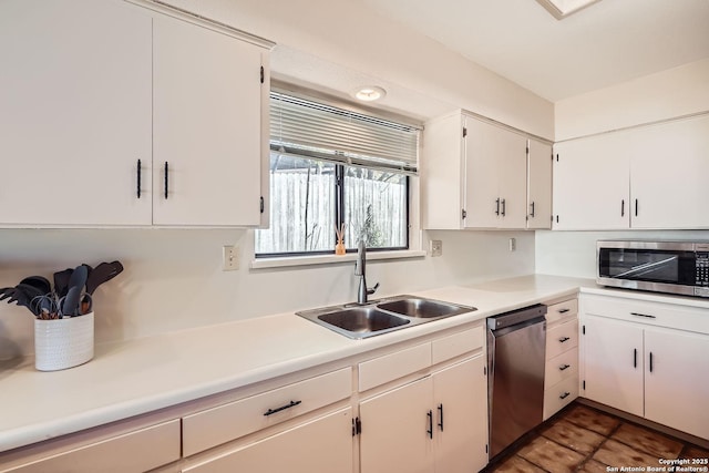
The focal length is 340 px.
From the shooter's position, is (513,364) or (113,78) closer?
(113,78)

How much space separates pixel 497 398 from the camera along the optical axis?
184 centimetres

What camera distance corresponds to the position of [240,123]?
1289 mm

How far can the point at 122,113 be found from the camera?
1.07 metres

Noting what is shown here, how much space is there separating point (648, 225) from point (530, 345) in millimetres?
1323

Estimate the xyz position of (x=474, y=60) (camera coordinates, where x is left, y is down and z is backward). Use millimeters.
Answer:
(-767, -1124, -2176)

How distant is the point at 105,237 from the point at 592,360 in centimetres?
301

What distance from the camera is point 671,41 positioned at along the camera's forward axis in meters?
1.98

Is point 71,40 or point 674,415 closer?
point 71,40

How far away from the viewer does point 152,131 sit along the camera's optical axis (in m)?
1.12

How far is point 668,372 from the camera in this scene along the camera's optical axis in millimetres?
2113

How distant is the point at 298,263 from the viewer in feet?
5.85

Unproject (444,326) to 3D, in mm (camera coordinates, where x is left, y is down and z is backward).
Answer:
(-415, 412, -1567)

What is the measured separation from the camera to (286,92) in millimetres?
1726

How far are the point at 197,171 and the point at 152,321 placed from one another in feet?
2.18

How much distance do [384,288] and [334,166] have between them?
2.68ft

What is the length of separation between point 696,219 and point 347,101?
238 centimetres

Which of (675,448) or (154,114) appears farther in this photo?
(675,448)

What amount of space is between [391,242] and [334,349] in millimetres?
1207

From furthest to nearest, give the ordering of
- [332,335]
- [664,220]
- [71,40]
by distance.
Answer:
[664,220] → [332,335] → [71,40]

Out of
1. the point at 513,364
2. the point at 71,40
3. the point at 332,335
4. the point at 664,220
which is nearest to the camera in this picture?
the point at 71,40

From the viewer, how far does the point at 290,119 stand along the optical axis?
1.77 meters

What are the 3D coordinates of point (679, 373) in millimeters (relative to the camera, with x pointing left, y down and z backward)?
(-1979, 836, -2076)
